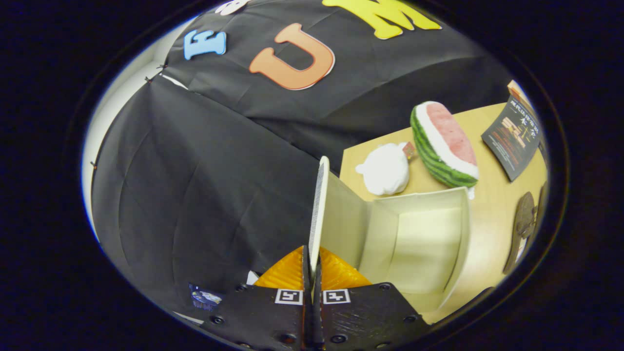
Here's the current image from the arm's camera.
Question: Determine whether point (235, 221) is positioned at a distance of less than 0.39 m from the camera. Answer in JSON.
Answer: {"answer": false}

Question: the camera and point (444, 187) less than 0.15 m apart? Answer in JSON.
Answer: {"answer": false}

Question: what depth is point (237, 243) at
Give it in m. Answer in JSON.
Answer: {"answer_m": 0.774}

Question: In terms of distance from the camera, does point (394, 88) exceed point (347, 106)? Answer in JSON.
Answer: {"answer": false}

Question: Is point (359, 166) less than 0.41 m away from where the picture was taken? Answer in JSON.
Answer: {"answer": false}

Question: the camera and point (200, 146) more than 0.3 m apart? Answer in JSON.
Answer: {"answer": true}

Question: Between point (347, 106) and point (359, 166), how far is it? Give it in m. Answer in JSON.
Answer: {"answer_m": 0.311}

Question: Can you measure point (235, 221) to point (200, 146)? Give it in m. Answer in JSON.
Answer: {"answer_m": 0.513}

